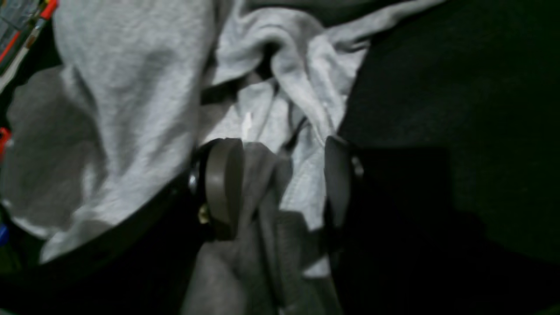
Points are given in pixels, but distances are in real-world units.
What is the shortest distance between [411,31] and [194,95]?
0.128m

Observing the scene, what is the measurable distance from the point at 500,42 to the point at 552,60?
2.2cm

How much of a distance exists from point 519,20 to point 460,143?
6.7 centimetres

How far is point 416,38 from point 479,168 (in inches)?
3.02

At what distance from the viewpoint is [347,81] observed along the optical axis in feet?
0.418

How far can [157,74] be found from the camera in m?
0.139

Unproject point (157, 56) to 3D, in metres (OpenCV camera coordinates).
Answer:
(-0.070, -0.058, 0.135)

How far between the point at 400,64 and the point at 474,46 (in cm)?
3.3

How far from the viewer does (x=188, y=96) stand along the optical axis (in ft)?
0.450

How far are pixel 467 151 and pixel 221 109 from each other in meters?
0.124

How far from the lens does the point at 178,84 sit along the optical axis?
0.138 meters

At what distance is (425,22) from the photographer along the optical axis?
0.132 m

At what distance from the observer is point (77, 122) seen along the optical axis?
0.484 feet

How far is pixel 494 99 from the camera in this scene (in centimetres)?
11.0

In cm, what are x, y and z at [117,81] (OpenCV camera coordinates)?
(-9.4, -4.4, 13.7)

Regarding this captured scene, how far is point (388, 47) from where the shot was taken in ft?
0.443

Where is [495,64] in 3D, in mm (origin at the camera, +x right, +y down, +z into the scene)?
(103, -45, 113)

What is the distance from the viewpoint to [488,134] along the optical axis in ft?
0.350
